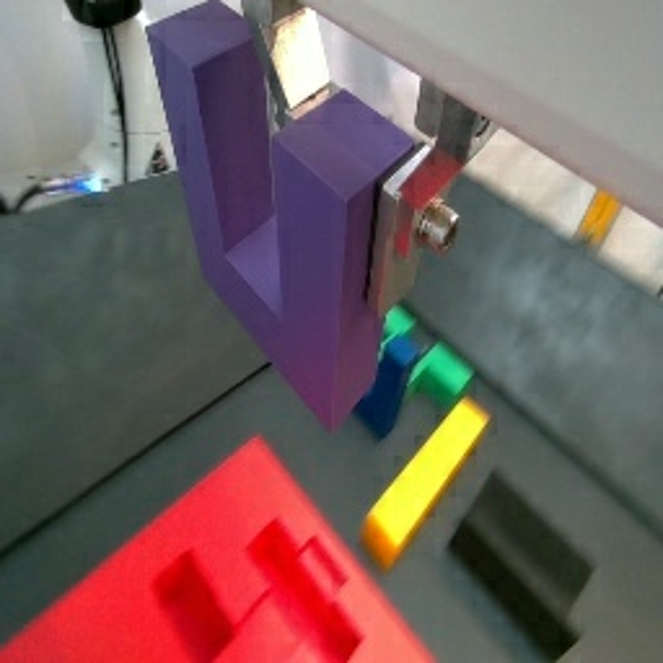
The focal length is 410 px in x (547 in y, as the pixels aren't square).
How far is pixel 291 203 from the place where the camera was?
12.4 cm

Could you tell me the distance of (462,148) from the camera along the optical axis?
0.326 ft

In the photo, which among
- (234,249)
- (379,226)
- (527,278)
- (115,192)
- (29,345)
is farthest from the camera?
(527,278)

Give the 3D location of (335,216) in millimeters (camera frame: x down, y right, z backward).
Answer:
(-24, 3, -111)

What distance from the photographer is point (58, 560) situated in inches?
13.91

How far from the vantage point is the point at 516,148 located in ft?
2.245

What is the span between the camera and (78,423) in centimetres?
38.7

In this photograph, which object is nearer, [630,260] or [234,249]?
[234,249]

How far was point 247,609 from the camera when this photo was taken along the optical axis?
30.9 cm

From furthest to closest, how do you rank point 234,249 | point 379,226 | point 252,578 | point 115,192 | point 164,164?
1. point 164,164
2. point 115,192
3. point 252,578
4. point 234,249
5. point 379,226

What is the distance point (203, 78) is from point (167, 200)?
34.9 cm

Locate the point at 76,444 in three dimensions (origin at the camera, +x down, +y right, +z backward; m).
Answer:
(0.079, -0.237, -0.385)

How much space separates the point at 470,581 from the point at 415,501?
8.4cm

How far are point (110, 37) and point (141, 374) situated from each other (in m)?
0.319

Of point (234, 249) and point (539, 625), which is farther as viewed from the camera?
point (539, 625)

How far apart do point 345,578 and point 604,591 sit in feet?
1.018

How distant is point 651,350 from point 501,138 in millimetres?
340

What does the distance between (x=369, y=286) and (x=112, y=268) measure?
367mm

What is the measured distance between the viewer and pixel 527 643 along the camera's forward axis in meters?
0.389

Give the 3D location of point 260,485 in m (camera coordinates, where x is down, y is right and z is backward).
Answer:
(0.104, -0.058, -0.373)

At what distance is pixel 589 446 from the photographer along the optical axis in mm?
542

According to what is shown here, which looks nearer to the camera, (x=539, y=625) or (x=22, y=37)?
(x=539, y=625)

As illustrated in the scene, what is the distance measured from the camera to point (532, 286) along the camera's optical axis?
1.992 feet
